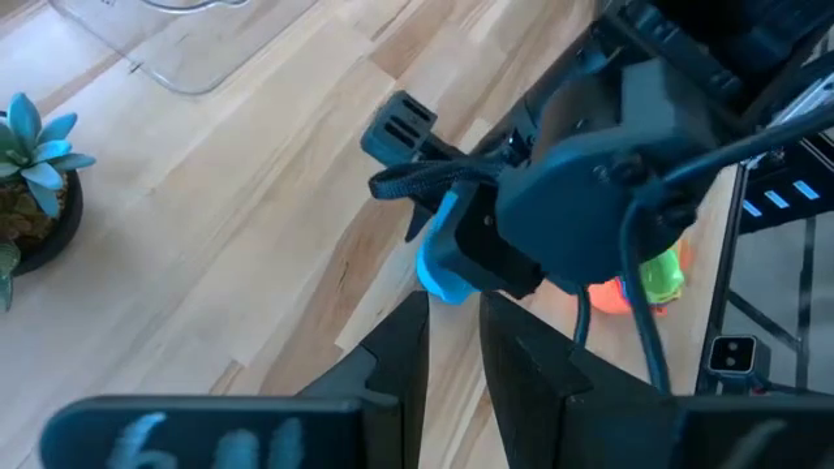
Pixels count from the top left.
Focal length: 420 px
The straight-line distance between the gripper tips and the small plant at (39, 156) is 24 centimeters.
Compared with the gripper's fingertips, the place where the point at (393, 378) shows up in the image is lower.
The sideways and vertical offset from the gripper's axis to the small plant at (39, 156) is 21 centimeters to the left and 2 centimeters up.
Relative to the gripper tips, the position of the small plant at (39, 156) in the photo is higher.
